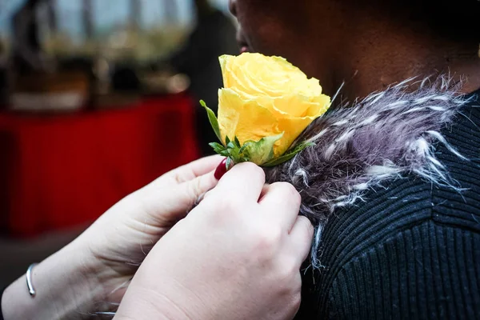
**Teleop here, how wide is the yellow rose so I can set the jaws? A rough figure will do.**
About 6 centimetres

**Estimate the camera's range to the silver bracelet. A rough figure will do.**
About 49 centimetres

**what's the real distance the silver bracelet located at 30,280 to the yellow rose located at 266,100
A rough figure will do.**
About 23 centimetres

